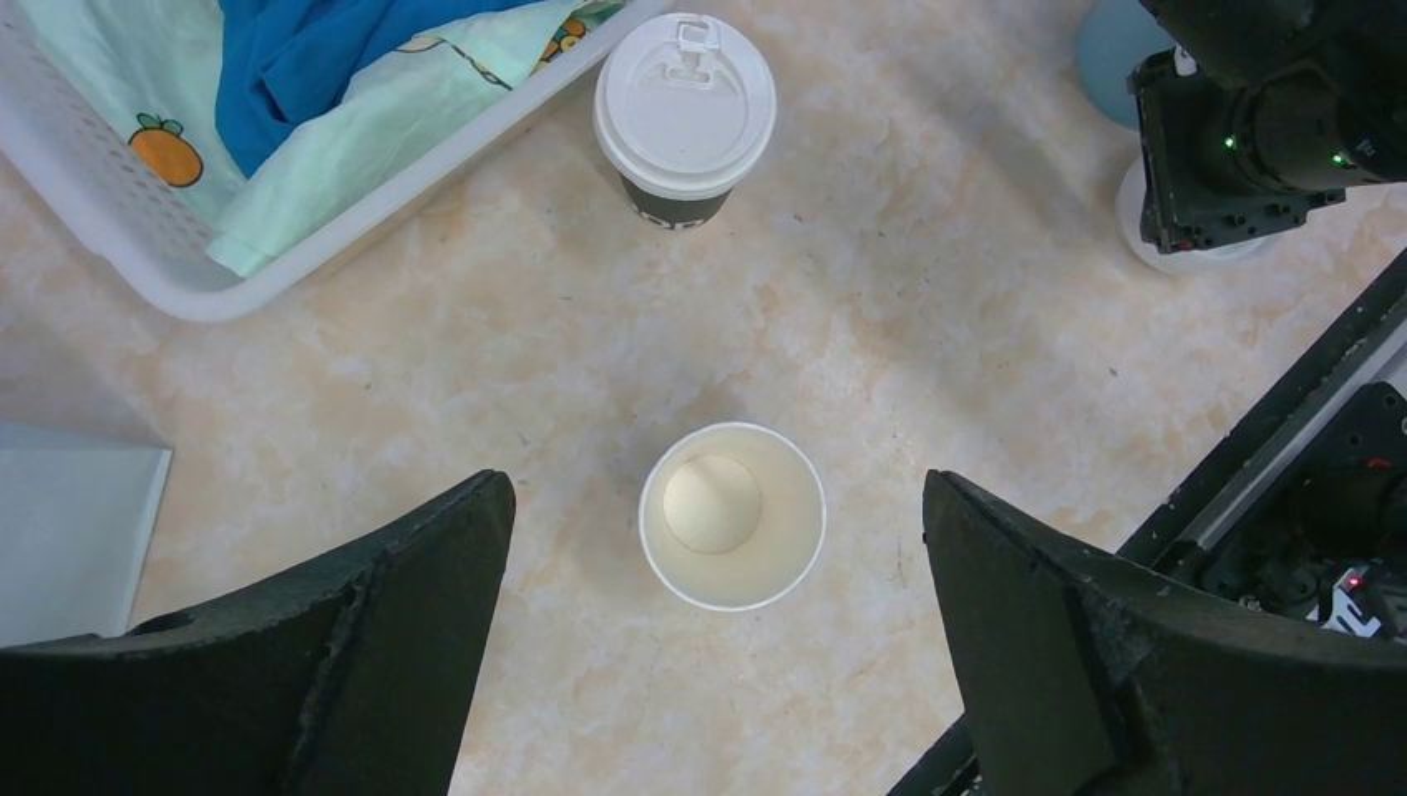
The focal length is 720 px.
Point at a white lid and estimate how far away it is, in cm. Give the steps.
Location: (686, 90)
Edges: (620, 170), (749, 41)
Size in the image = sqrt((749 - 620)**2 + (170 - 41)**2) = 182 px
True size ~ 8.9 cm
Distance = focal length * true size / size in the image = 720 * 8.9 / 182 = 35.2 cm
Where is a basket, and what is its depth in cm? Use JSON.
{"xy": [125, 214], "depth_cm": 33.3}
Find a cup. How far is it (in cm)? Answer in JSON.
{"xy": [735, 496], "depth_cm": 44.6}
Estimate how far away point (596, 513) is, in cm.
43.7
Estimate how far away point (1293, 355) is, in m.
0.495
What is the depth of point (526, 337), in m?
0.442
